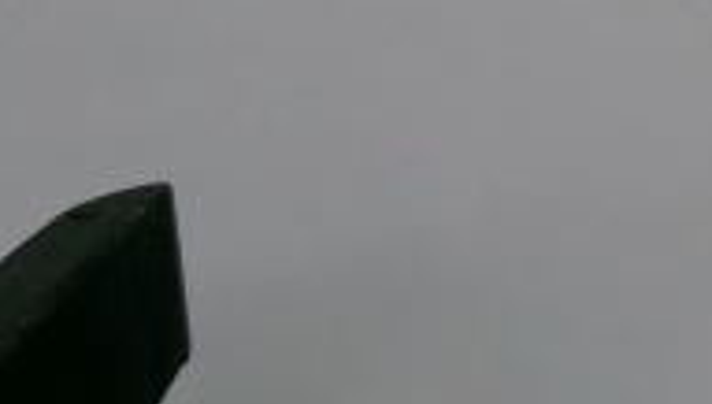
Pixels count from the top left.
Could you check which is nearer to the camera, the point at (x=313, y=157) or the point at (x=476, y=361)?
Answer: the point at (x=476, y=361)
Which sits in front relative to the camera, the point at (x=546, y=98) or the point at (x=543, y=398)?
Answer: the point at (x=543, y=398)
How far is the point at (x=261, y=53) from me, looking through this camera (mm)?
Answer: about 302 millimetres
